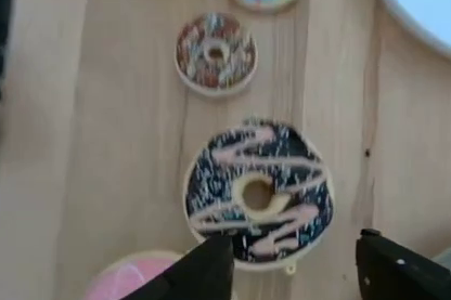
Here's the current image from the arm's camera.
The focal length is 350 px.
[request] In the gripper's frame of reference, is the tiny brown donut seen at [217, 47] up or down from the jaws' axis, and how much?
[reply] 0.058 m up
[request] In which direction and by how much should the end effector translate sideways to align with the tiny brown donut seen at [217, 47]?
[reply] 0.035 m left
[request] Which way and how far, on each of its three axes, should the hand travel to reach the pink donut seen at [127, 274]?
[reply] 0.077 m left, 0.047 m down, 0.050 m forward
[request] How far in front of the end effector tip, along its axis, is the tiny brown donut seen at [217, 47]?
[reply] 0.115 m
